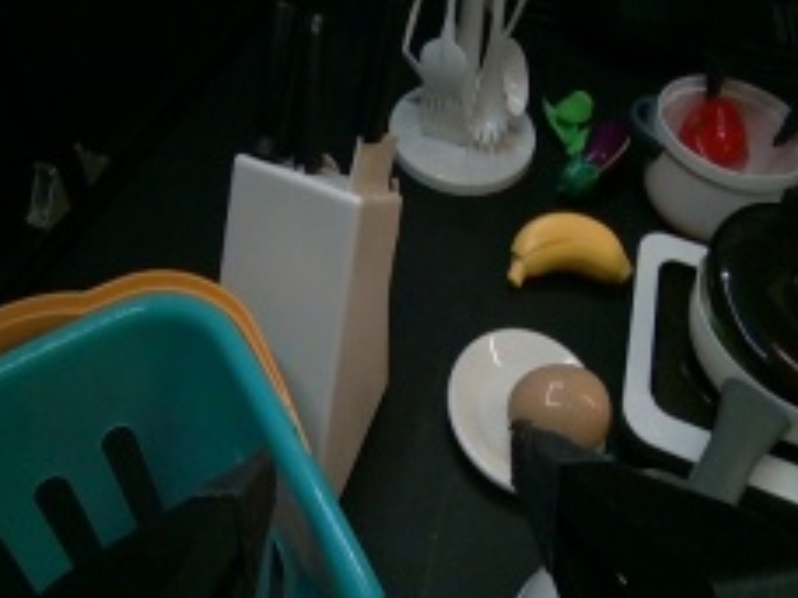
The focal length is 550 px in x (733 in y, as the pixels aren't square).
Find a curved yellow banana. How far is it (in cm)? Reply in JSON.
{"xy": [568, 246], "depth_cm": 43.1}
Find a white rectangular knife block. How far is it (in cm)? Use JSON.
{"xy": [309, 274], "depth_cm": 27.3}
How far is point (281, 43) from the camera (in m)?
0.266
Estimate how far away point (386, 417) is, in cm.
37.9
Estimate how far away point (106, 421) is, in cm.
24.6
